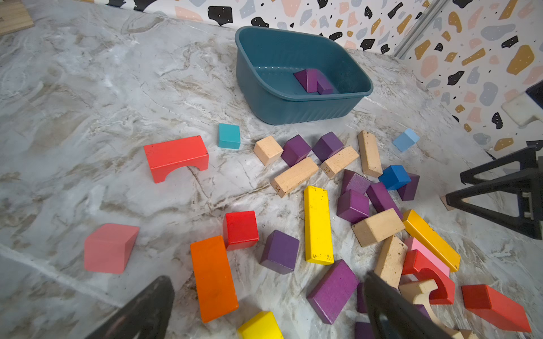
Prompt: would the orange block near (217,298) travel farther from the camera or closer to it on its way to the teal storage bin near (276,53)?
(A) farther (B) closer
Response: (A)

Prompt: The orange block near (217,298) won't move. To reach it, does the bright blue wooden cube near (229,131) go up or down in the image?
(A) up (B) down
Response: (B)

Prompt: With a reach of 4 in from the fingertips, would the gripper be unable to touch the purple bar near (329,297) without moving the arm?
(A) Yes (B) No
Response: (A)

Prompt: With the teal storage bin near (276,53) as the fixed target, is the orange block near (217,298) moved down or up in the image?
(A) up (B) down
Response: (A)

